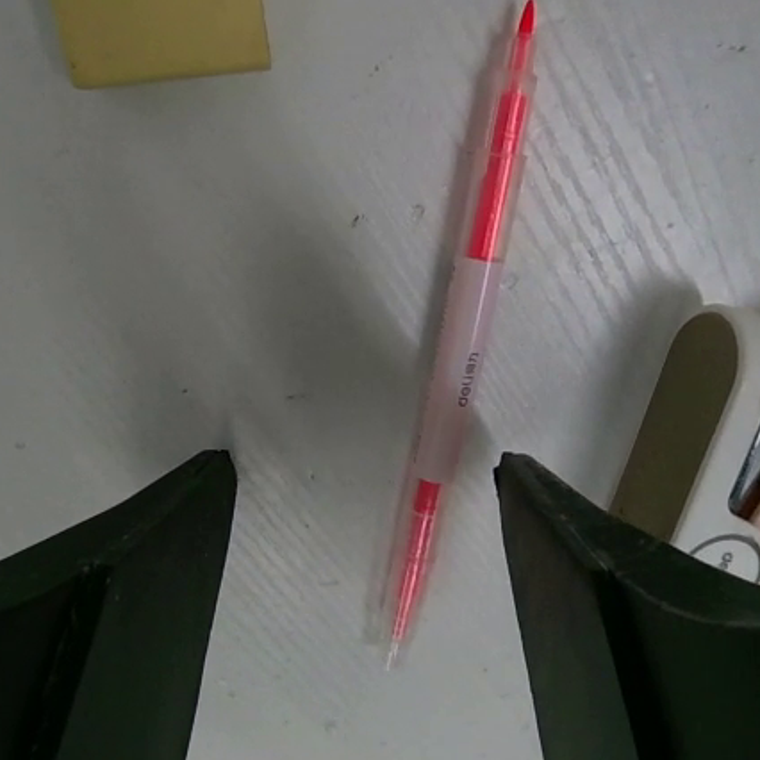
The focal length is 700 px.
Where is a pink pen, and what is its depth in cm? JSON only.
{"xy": [471, 297], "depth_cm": 13.6}
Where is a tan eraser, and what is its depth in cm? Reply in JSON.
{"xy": [143, 13], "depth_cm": 10.8}
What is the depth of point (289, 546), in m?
0.161
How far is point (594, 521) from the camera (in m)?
0.100
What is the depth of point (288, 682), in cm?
17.6
